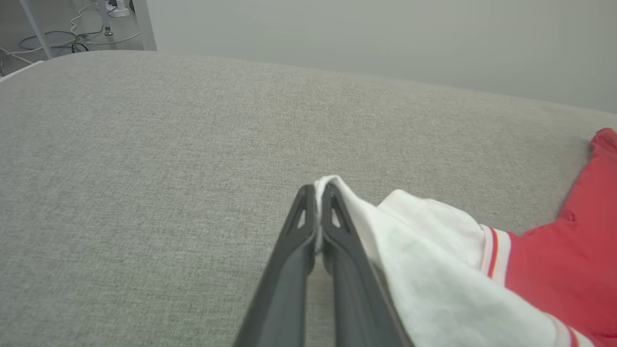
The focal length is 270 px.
From this vantage point, how far off is the point at (111, 123)? Give it in cm.
=> 22.6
How far is the point at (124, 338) to the point at (240, 188)? Give it in cm.
=> 10.2
Depth to the point at (528, 46), please. Give it in cm.
=> 55.2
Depth estimate for the point at (45, 211), please. Give it in cm.
=> 16.2
Compute the depth of the point at (240, 188) in camera coordinates. Give it in cm.
=> 18.9
Who's closer to the camera, the point at (124, 338) or the point at (505, 225)?
=> point at (124, 338)
